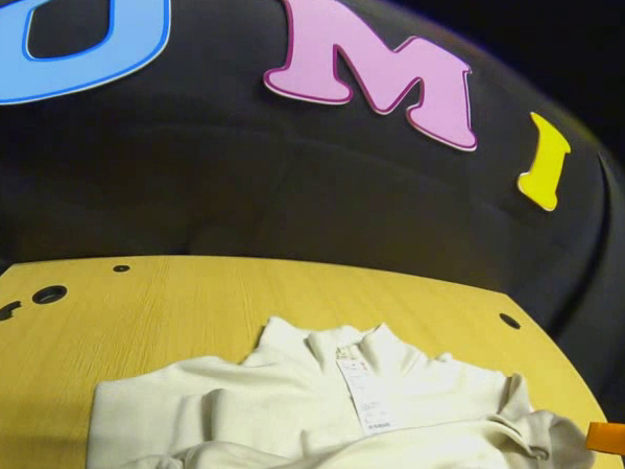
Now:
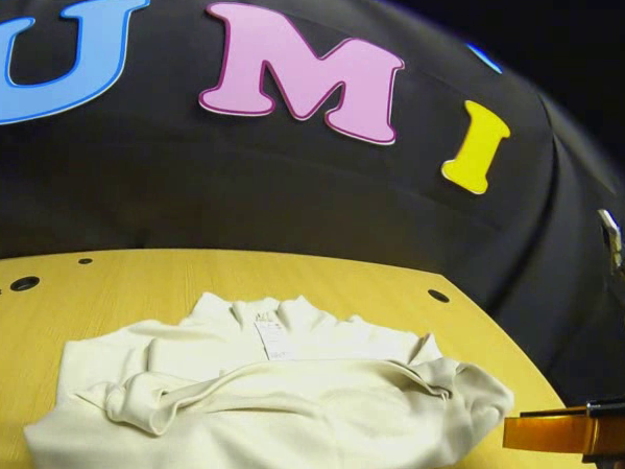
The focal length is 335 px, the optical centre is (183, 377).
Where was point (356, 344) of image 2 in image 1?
[448, 388]
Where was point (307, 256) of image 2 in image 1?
[375, 271]
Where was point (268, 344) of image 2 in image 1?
[355, 391]
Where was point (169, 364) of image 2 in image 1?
[239, 425]
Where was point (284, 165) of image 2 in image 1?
[359, 165]
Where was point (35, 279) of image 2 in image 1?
[62, 289]
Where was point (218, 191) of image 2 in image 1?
[283, 191]
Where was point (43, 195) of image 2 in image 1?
[71, 190]
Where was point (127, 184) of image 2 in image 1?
[174, 178]
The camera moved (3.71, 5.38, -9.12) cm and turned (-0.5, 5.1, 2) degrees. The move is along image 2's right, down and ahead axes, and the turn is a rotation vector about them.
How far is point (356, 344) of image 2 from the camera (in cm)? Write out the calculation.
In image 1: (448, 388)
Lens distortion: too large to triangulate
Depth ≈ 41.1 cm
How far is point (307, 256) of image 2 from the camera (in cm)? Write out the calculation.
In image 1: (375, 271)
Lens distortion: too large to triangulate
Depth ≈ 64.9 cm
